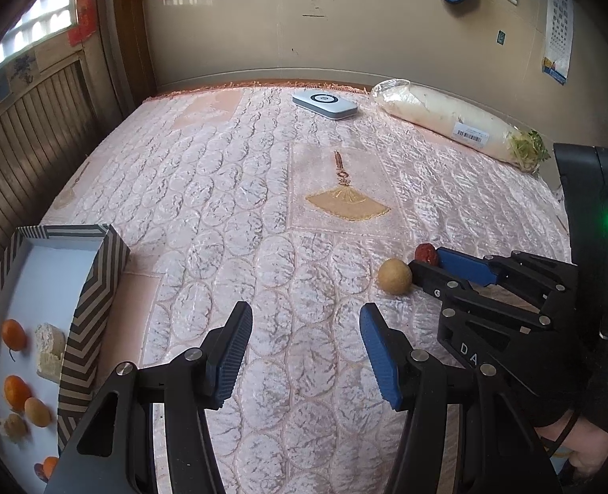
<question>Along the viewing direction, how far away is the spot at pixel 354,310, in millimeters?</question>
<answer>157</answer>
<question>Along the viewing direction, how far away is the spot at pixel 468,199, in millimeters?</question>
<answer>234</answer>
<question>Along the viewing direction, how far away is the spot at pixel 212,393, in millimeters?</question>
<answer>64</answer>
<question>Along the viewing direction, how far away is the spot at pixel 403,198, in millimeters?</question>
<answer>225</answer>
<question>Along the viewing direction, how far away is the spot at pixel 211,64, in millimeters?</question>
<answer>500</answer>
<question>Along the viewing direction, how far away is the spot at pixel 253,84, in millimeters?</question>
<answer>410</answer>
